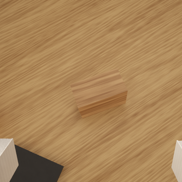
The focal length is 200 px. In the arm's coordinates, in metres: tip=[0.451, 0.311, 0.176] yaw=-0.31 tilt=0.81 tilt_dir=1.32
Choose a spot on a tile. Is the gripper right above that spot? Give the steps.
Tile: at (31, 180)
Going straight down, the gripper lands at: (102, 167)
Gap right in the image ≈ -0.079 m
Gap up in the image ≈ -0.016 m
Image right, in the arm's axes = (cos(yaw), sin(yaw)) = (cos(-0.31), sin(-0.31)) = (0.952, -0.305)
Image up, in the arm's axes = (-sin(yaw), cos(yaw)) = (0.305, 0.952)
Move = gap right × image right + gap up × image up = -0.079 × (0.952, -0.305) + (-0.016) × (0.305, 0.952) = (-0.080, 0.009) m
Goal = tip + move = (0.451, 0.311) + (-0.080, 0.009) = (0.371, 0.320) m
Distance to move = √((-0.080)² + 0.009²) = 0.081 m
Lined up (within 0.02 m)? 0.081 ≥ 0.02, so no
